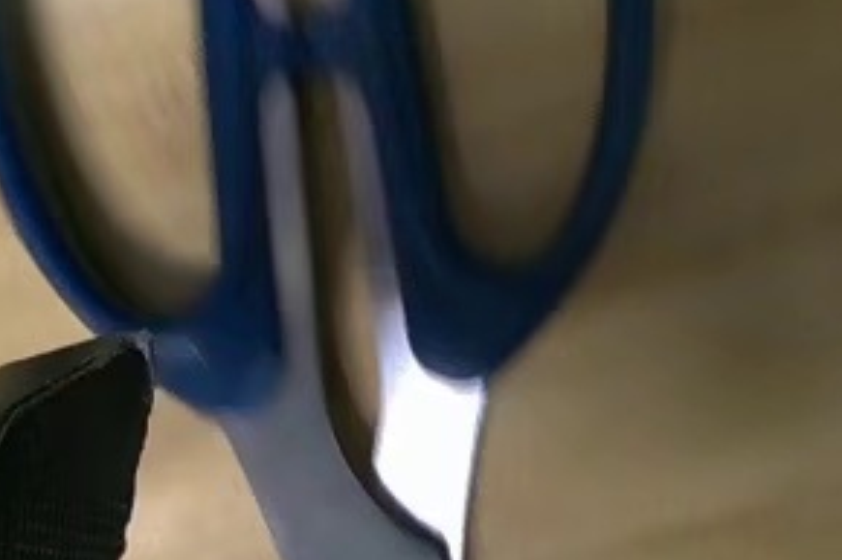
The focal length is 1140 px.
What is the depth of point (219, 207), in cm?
14.0
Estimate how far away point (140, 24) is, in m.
0.147
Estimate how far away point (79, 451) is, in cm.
8.6
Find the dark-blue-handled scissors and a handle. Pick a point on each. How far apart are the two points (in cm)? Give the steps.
Dark-blue-handled scissors: at (373, 541), depth ~ 13.7 cm
Handle: at (471, 306), depth ~ 13.7 cm
Difference in the image plane ~ 3.1 cm
Depth difference = 13.7 - 13.7 = 0.0 cm
Straight-line distance = sqrt(difference in the image plane**2 + depth difference**2) = sqrt(3.1**2 + 0.0**2) = 3.1 cm
